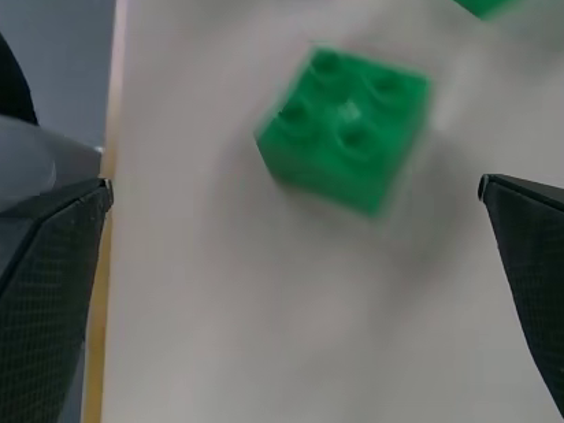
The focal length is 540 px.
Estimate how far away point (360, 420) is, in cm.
11.8
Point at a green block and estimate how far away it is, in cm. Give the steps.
Location: (340, 134)
Edge pixels: (314, 192), (365, 60)
Apparent span = sqrt((365 - 314)^2 + (192 - 60)^2) = 142 px
Real span: about 3.7 cm
Distance from the camera = focal length * real span / apparent span = 540 * 3.7 / 142 = 14.1 cm
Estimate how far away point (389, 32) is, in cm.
17.6
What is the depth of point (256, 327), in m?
0.14
